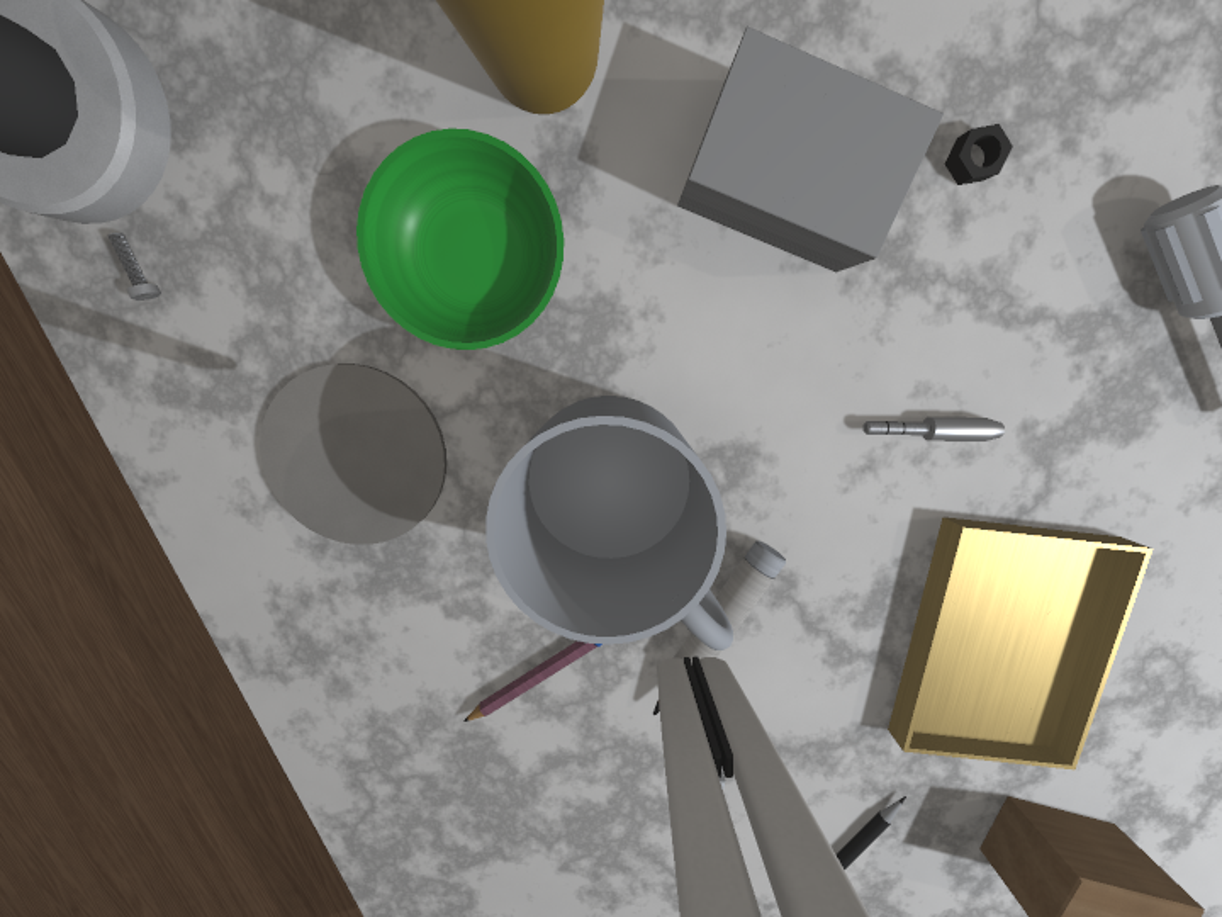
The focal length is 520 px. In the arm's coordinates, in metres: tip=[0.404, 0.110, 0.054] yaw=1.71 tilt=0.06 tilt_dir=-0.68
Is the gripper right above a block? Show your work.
Block: at (807, 155)
Where the gripper would land: (649, 488)
Gap right in the image ≈ 0.055 m
Gap up in the image ≈ 0.138 m
Image right, in the arm's axes = (cos(yaw), sin(yaw)) = (cos(1.71), sin(1.71)) = (-0.139, 0.990)
Image up, in the arm's axes = (-sin(yaw), cos(yaw)) = (-0.990, -0.139)
Move = gap right * image right + gap up * image up = 0.055 * (-0.139, 0.990) + 0.138 * (-0.990, -0.139) = (-0.144, 0.035) m
Goal = tip + move = (0.404, 0.110) + (-0.144, 0.035) = (0.260, 0.145) m
Length of the move = sqrt((-0.144)^2 + 0.035^2) = 0.148 m
Lined up (within 0.02 m)? 0.148 >= 0.02, so no
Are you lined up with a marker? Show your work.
Marker: at (739, 596)
Where the gripper would land: (649, 488)
Gap right in the image ≈ 0.043 m
Gap up in the image ≈ -0.052 m
Image right, in the arm's axes = (cos(yaw), sin(yaw)) = (cos(1.71), sin(1.71)) = (-0.139, 0.990)
Image up, in the arm's axes = (-sin(yaw), cos(yaw)) = (-0.990, -0.139)
Move = gap right * image right + gap up * image up = 0.043 * (-0.139, 0.990) + (-0.052) * (-0.990, -0.139) = (0.046, 0.050) m
Goal = tip + move = (0.404, 0.110) + (0.046, 0.050) = (0.450, 0.160) m
Length of the move = sqrt(0.046^2 + 0.050^2) = 0.068 m
Lined up (within 0.02 m)? 0.068 >= 0.02, so no
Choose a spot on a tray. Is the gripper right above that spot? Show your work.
Tray: at (1014, 642)
Where the gripper would land: (649, 488)
Gap right in the image ≈ 0.192 m
Gap up in the image ≈ -0.085 m
Image right, in the arm's axes = (cos(yaw), sin(yaw)) = (cos(1.71), sin(1.71)) = (-0.139, 0.990)
Image up, in the arm's axes = (-sin(yaw), cos(yaw)) = (-0.990, -0.139)
Move = gap right * image right + gap up * image up = 0.192 * (-0.139, 0.990) + (-0.085) * (-0.990, -0.139) = (0.057, 0.202) m
Goal = tip + move = (0.404, 0.110) + (0.057, 0.202) = (0.461, 0.312) m
Length of the move = sqrt(0.057^2 + 0.202^2) = 0.210 m
Lined up (within 0.02 m)? 0.210 >= 0.02, so no
